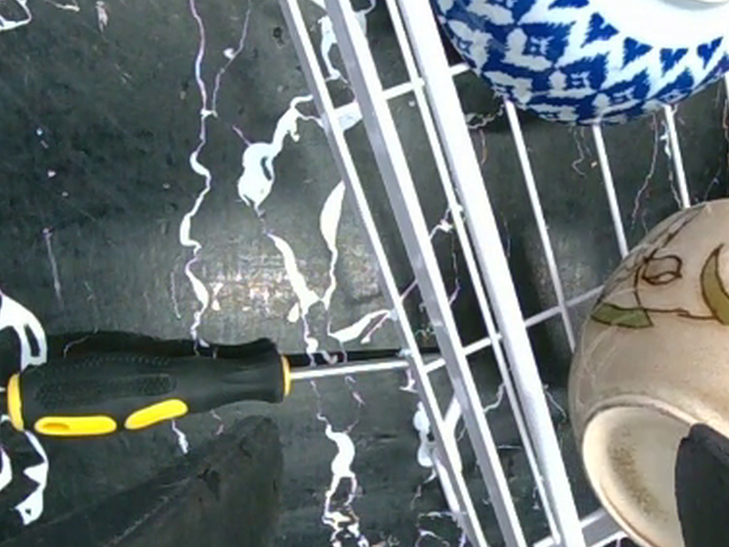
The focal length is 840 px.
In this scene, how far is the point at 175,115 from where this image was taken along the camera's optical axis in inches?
10.85

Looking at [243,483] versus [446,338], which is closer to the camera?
[243,483]

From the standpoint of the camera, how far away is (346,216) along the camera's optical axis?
0.971ft

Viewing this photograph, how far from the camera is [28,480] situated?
0.955ft

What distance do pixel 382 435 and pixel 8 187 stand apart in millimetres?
150

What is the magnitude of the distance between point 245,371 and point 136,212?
61 mm

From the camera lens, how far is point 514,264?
315mm

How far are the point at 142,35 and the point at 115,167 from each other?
1.60 inches

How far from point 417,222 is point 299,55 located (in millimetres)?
102

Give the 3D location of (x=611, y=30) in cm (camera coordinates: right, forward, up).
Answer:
(6.3, 20.9, 6.2)

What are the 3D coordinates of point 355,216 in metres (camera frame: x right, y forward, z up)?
(-0.002, 0.297, 0.019)

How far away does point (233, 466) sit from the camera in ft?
0.401

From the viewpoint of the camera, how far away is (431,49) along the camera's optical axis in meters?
0.146

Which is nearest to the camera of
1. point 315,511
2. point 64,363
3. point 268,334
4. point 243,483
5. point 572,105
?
point 243,483

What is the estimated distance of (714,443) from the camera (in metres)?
0.119

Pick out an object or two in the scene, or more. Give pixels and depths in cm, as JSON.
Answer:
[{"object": "black-and-yellow screwdriver", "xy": [138, 386], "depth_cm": 27.1}]

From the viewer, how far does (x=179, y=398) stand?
276 mm

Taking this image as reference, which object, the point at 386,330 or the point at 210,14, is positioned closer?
the point at 210,14
